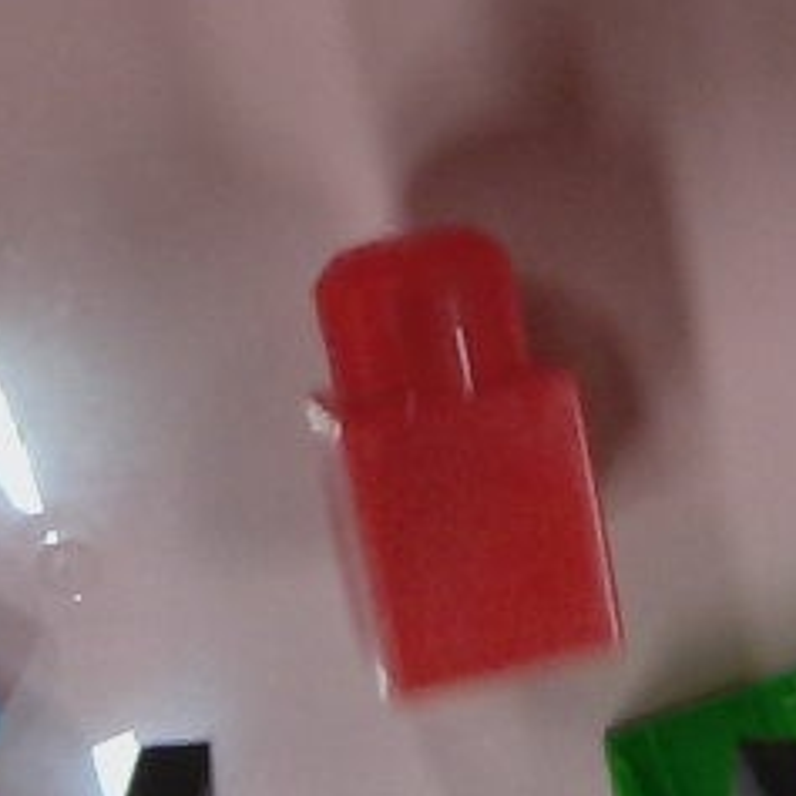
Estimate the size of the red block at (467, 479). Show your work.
Actual size ≈ 5.7 cm
Endpoints: (419, 233), (506, 671)
Apparent size = √((506 − 419)² + (671 − 233)²) = 447 px
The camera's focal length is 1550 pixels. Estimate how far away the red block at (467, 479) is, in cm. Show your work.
Distance from the camera = focal length × actual size / apparent size = 1550 × 5.7 / 447 = 19.8 cm
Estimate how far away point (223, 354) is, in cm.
23.9
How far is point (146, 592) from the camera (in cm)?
24.9
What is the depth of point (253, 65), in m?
0.23
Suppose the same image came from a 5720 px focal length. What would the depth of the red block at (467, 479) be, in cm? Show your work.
Distance from the camera = focal length × actual size / apparent size = 5720 × 5.7 / 447 = 72.9 cm
